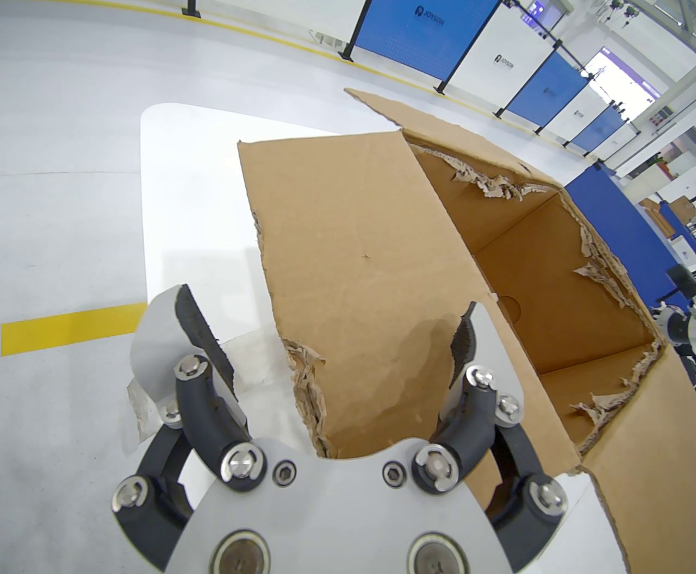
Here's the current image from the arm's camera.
[INFO] 3D distance between the spot at pixel (174, 56) and the spot at pixel (505, 136) (centimetres): 400
[INFO] the spot at pixel (440, 291) depth estimate (centimetres): 13
[INFO] point-to-point distance the spot at pixel (439, 106)–the spot at pixel (440, 291) (centimetres): 373
[INFO] estimated depth of the spot at pixel (535, 26) (centimetres): 285
